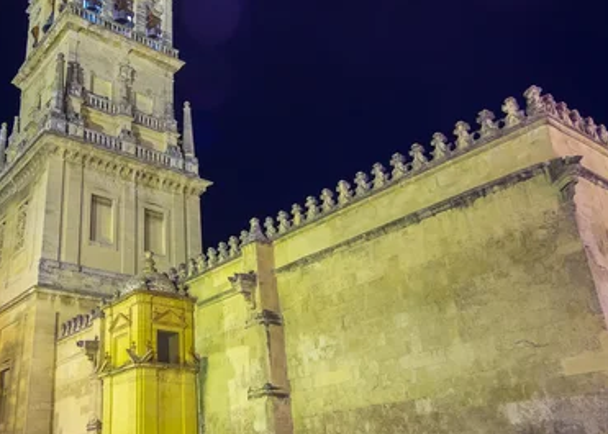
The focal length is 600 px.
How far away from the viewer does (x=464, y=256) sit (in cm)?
1200

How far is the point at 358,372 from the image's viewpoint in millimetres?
13174

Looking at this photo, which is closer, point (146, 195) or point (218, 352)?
point (218, 352)

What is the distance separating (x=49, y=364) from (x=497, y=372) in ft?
50.6

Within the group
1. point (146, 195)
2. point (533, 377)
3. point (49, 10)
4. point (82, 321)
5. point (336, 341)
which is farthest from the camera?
point (49, 10)

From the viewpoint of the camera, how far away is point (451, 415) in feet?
37.4

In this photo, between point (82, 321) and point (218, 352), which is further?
point (82, 321)

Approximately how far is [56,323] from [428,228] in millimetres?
14262

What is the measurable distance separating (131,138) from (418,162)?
16.6 m

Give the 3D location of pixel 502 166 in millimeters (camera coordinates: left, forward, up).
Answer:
(-3786, 11928, 983)

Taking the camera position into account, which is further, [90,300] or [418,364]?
[90,300]

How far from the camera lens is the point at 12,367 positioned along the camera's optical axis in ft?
69.7

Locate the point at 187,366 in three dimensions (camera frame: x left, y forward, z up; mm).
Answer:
(3097, 15837, -3943)

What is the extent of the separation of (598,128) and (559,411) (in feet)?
20.4

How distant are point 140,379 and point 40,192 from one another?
11565mm

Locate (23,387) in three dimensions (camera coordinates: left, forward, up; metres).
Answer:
(9.53, 19.93, -5.79)

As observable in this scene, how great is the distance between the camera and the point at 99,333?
1761cm

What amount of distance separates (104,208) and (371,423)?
15662 millimetres

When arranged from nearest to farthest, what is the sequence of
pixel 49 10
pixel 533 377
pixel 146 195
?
pixel 533 377 < pixel 146 195 < pixel 49 10

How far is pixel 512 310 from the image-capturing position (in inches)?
435

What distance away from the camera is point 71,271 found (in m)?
21.8

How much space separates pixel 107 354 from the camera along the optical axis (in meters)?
15.7

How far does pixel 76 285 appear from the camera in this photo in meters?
21.7
